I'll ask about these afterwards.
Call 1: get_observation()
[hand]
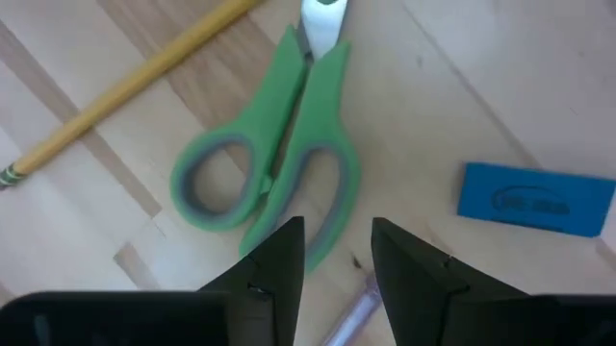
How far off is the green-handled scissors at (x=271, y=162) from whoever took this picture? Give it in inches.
5.0 in
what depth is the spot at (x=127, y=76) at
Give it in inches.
5.4 in
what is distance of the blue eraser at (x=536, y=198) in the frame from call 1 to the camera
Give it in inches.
4.2 in
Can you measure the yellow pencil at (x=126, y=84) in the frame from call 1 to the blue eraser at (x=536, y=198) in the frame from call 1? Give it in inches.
6.7 in
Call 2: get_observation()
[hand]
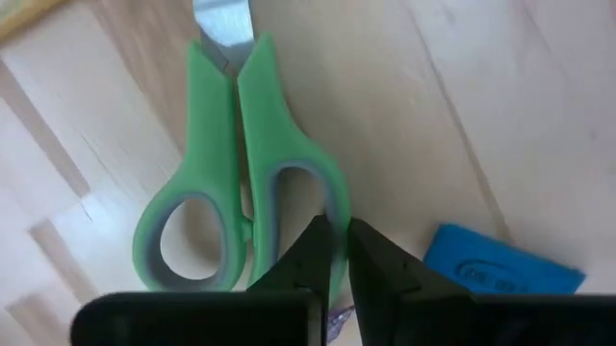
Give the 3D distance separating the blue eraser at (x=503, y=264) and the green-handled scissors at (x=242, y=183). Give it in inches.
3.3 in
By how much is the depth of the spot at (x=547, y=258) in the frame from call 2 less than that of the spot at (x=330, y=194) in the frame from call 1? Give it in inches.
1.4 in
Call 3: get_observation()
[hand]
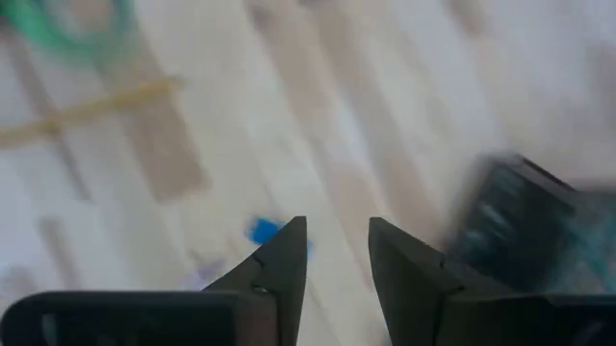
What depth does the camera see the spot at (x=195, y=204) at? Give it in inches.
10.2 in
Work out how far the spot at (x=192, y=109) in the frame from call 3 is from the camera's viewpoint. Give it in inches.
10.4 in
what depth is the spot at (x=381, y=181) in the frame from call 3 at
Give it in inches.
11.0 in
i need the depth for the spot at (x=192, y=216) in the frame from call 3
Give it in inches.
10.2 in
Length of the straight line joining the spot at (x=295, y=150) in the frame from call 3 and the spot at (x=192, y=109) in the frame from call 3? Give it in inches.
3.7 in
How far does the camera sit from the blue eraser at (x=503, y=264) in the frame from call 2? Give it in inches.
3.8 in
